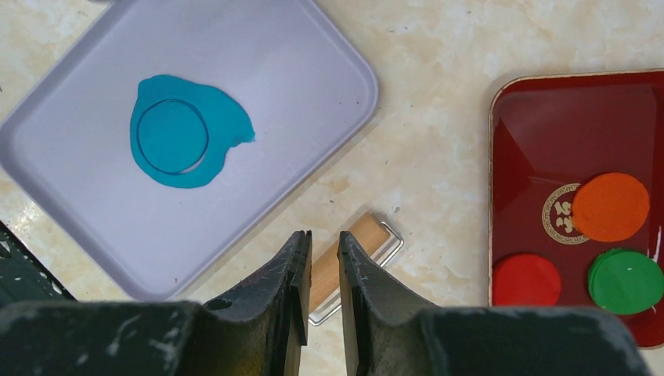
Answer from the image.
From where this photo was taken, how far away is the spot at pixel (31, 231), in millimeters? 329 mm
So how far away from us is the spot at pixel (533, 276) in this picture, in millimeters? 304 mm
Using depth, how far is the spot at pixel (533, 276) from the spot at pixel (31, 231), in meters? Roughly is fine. 0.48 m
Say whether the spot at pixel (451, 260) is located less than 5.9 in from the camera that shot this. no
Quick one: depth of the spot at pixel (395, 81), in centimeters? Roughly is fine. 30 cm
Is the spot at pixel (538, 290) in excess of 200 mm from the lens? yes
